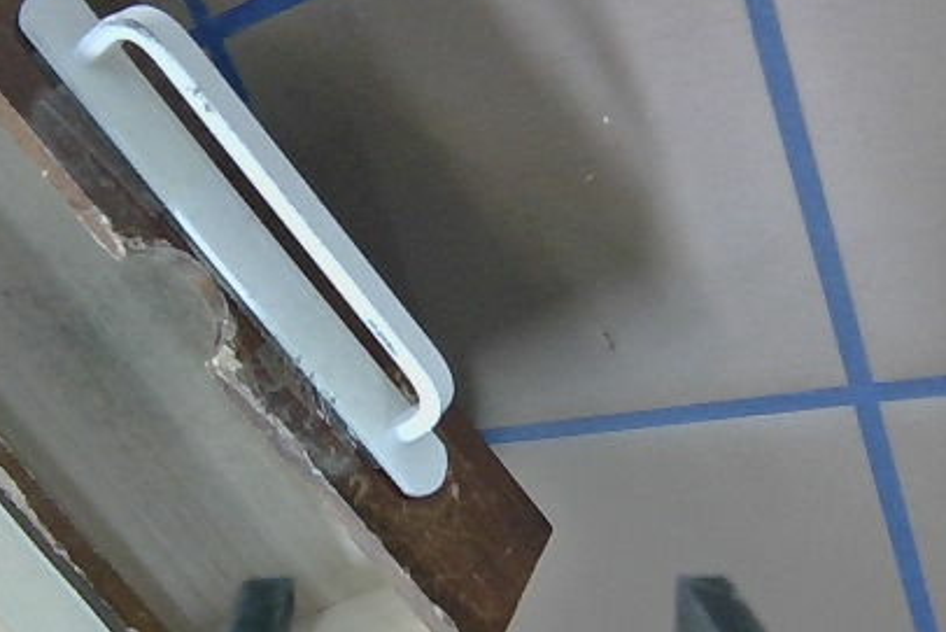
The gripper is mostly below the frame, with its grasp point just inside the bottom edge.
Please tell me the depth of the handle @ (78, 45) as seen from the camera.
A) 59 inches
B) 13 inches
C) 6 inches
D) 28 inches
B)
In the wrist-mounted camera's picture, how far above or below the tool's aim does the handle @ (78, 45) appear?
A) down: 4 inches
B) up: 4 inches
B)
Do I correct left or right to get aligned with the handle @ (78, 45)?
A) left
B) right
A)
